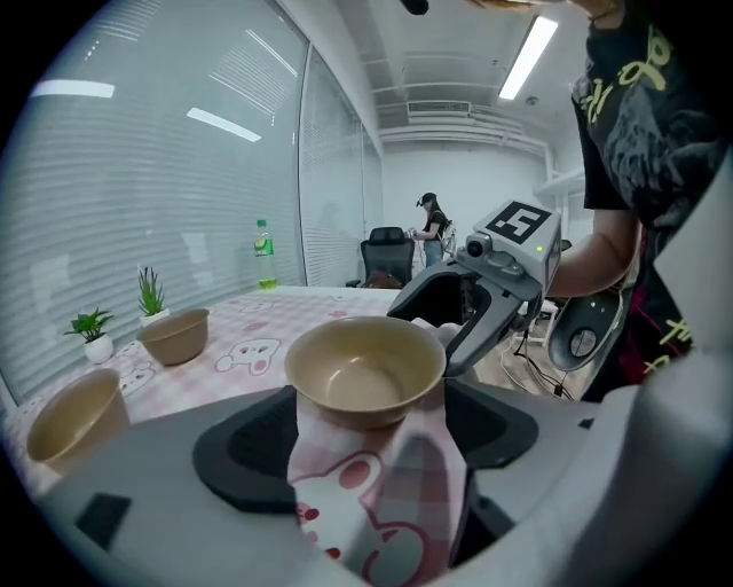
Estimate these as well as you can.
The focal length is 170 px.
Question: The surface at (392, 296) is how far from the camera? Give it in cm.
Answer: 44.4

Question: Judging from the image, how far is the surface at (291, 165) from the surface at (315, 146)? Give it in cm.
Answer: 29.8

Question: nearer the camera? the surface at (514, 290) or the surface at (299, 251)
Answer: surface at (514, 290)

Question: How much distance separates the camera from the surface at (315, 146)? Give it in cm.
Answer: 80.7

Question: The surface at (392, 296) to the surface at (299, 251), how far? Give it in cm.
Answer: 60.3

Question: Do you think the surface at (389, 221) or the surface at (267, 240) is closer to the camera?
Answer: surface at (267, 240)

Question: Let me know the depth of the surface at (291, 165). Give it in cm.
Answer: 67.2

